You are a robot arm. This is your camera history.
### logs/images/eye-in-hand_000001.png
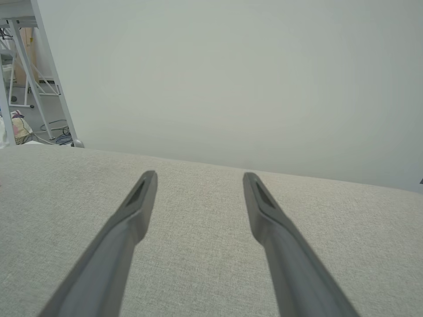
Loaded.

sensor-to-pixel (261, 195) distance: 10 cm
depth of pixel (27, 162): 45 cm
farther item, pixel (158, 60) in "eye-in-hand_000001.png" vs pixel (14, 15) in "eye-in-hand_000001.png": pixel (14, 15) in "eye-in-hand_000001.png"
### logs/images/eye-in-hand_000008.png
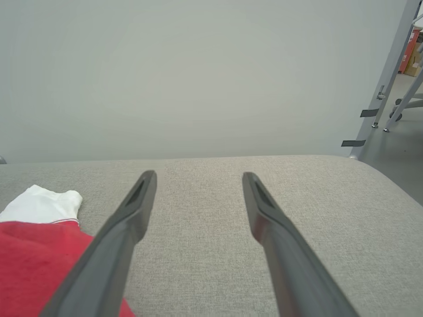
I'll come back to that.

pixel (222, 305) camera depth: 21 cm
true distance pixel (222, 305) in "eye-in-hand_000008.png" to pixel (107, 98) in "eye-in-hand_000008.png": 56 cm
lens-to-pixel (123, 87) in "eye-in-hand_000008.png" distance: 56 cm
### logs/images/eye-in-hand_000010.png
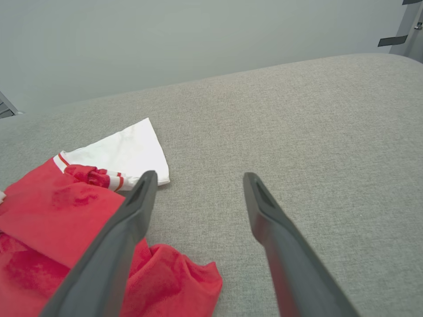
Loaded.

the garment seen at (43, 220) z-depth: 15 cm
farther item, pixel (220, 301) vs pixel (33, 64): pixel (33, 64)
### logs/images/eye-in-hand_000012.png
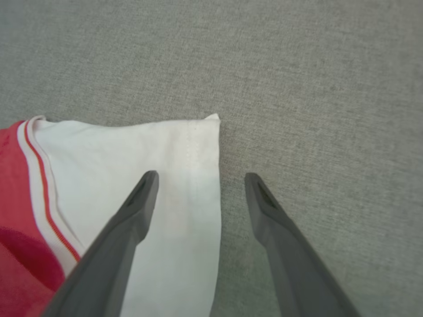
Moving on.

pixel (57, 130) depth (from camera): 13 cm
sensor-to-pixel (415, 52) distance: 13 cm
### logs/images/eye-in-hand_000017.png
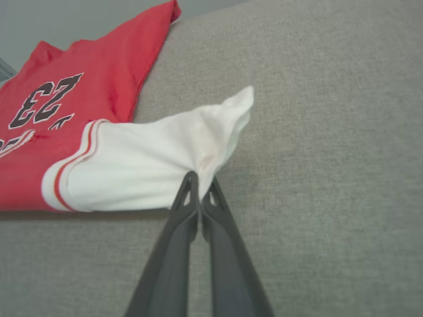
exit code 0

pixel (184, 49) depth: 24 cm
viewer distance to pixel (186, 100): 19 cm
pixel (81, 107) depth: 21 cm
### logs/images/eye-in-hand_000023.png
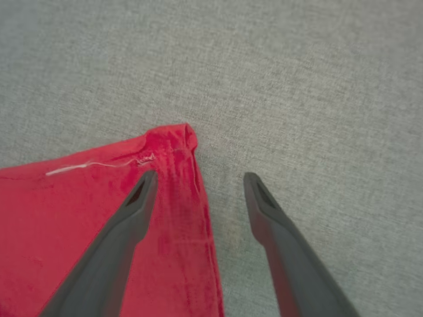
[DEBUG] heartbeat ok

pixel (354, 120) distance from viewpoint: 13 cm
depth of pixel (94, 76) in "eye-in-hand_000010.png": 61 cm
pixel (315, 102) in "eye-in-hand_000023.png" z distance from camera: 13 cm
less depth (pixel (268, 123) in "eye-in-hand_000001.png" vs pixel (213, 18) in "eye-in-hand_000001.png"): pixel (213, 18) in "eye-in-hand_000001.png"
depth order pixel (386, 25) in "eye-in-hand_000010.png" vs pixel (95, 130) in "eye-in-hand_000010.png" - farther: pixel (386, 25) in "eye-in-hand_000010.png"
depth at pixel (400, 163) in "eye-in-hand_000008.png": 133 cm
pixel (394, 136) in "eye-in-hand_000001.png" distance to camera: 57 cm
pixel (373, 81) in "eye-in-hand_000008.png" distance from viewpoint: 57 cm
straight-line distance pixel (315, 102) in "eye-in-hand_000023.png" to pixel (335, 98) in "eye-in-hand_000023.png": 1 cm
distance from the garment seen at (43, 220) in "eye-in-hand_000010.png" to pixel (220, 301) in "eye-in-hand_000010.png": 15 cm
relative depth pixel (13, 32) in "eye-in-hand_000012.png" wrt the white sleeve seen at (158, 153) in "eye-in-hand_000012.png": 5 cm
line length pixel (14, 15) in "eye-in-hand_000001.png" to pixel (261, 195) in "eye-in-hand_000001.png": 122 cm
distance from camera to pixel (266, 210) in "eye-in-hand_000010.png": 8 cm
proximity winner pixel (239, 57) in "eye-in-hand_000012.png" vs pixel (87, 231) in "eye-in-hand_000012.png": pixel (87, 231) in "eye-in-hand_000012.png"
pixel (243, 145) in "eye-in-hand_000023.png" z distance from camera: 13 cm
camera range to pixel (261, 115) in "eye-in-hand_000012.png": 13 cm
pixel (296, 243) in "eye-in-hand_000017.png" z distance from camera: 12 cm
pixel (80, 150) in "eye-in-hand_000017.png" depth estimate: 15 cm
